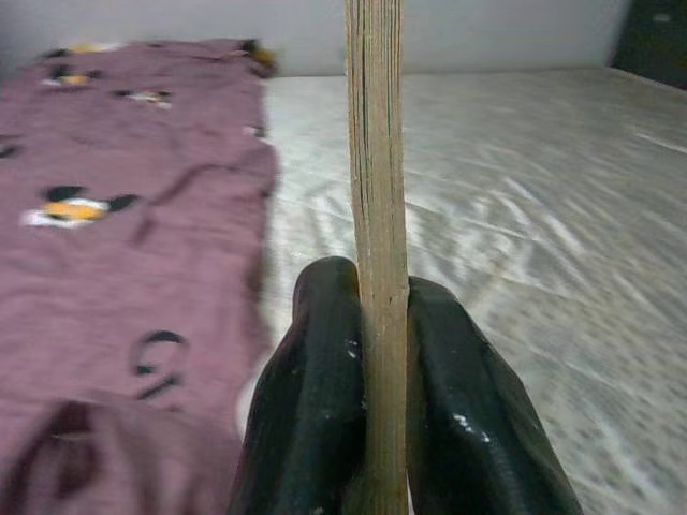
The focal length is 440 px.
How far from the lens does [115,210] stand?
561mm

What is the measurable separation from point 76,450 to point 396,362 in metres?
0.18

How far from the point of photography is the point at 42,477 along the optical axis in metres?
0.18

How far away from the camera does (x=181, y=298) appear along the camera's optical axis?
0.40 meters

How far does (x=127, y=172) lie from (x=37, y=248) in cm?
20.7

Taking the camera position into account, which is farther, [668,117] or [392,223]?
[668,117]

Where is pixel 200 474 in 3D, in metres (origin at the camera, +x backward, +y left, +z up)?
(-0.215, 0.073, -0.110)

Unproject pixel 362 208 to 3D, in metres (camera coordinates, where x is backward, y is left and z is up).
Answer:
(-0.079, -0.003, 0.009)

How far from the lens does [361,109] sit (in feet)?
0.26

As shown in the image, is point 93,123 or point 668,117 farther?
point 668,117

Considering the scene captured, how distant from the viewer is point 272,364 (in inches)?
2.72

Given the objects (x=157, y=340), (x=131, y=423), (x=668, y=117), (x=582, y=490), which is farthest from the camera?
(x=668, y=117)

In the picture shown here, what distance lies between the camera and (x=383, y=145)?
0.08 metres

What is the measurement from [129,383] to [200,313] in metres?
0.08

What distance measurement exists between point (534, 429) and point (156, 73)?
1193mm

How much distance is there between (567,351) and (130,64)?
3.715ft

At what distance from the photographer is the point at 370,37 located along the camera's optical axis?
0.253 ft

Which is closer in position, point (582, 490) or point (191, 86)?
point (582, 490)

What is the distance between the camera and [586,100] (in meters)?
1.07

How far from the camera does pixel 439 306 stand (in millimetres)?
78

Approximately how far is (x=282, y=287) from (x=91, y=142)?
0.52 meters

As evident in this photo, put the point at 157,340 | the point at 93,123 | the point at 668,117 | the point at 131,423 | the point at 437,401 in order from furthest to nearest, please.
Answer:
the point at 668,117 > the point at 93,123 > the point at 157,340 > the point at 131,423 > the point at 437,401

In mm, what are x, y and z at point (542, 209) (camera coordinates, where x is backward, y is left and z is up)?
(-606, -275, 64)
